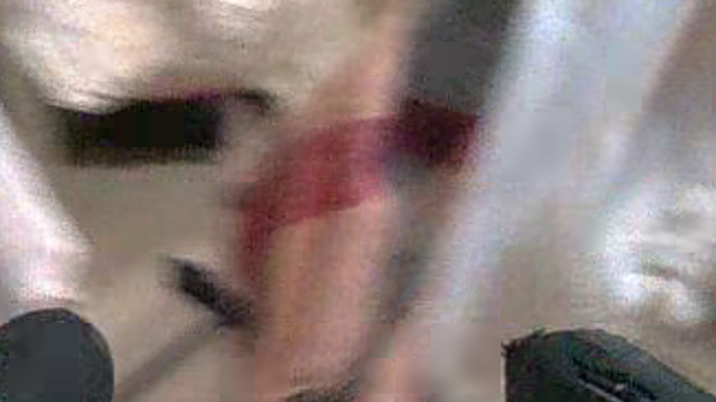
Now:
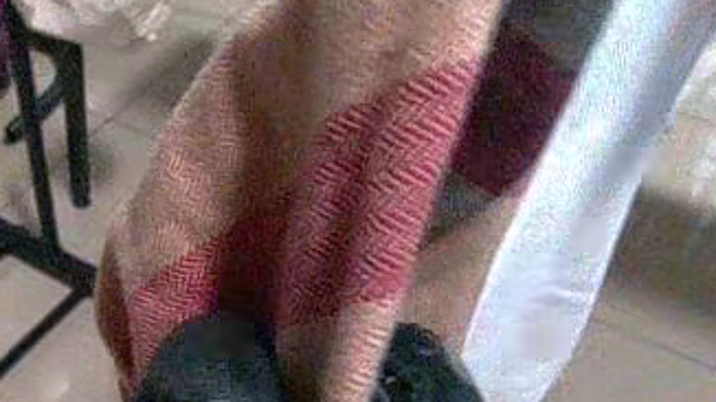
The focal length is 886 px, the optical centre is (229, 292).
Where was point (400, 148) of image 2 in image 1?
moved
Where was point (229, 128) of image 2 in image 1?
moved
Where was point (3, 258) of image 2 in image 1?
[223, 327]
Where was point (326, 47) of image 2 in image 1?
moved
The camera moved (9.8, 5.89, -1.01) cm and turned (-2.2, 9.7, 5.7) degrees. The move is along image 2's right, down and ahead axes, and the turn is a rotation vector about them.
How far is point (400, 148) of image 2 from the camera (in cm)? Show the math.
In image 1: it moved, so can't triangulate
Depth by eye ~ 6.9 cm
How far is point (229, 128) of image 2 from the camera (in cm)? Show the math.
In image 1: it moved, so can't triangulate
Depth by eye ~ 8.7 cm
